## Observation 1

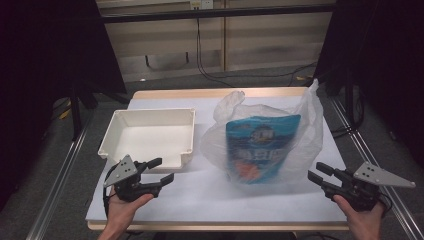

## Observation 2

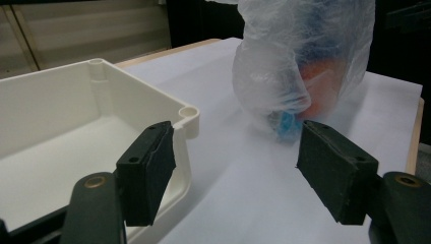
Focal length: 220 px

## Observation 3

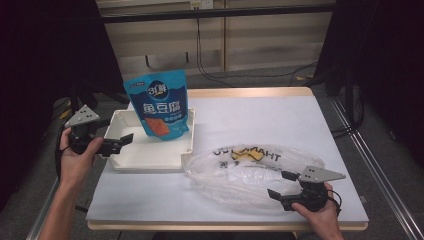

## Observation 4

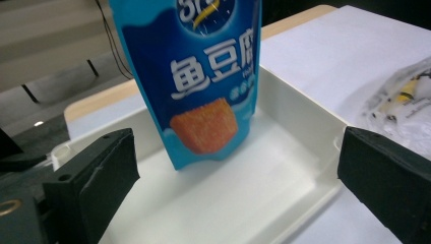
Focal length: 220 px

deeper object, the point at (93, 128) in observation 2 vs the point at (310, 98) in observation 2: the point at (93, 128) in observation 2
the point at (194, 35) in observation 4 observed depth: 20.3cm
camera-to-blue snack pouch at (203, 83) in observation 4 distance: 23.3cm
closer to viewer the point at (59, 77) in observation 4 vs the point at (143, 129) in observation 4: the point at (143, 129) in observation 4
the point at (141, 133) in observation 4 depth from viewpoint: 30.3cm
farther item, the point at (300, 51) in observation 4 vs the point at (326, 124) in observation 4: the point at (300, 51) in observation 4
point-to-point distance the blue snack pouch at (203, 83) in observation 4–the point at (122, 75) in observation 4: 155.4cm
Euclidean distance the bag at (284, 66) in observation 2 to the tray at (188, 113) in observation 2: 9.6cm
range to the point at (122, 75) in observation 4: 160.4cm
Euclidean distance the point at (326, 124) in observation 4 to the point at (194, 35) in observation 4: 19.2cm
